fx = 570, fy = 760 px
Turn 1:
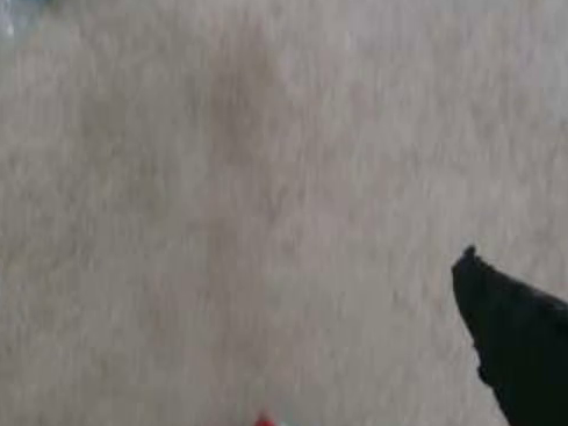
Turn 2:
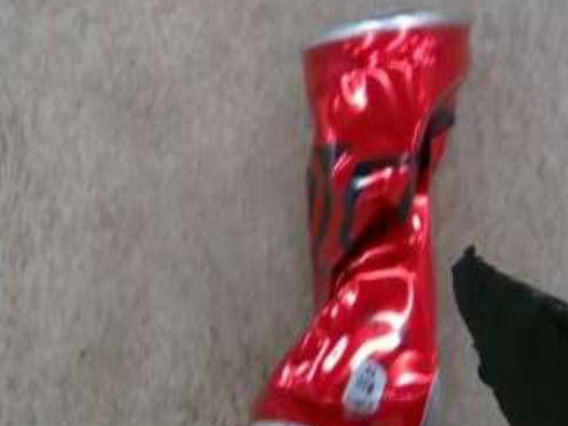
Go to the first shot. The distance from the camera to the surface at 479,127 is 45 centimetres.
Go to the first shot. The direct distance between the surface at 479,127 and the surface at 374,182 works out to 9 centimetres.
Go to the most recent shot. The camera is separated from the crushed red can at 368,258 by 18 centimetres.
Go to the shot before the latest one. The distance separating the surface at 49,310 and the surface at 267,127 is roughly 18 centimetres.
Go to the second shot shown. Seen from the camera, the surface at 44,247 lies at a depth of 24 centimetres.
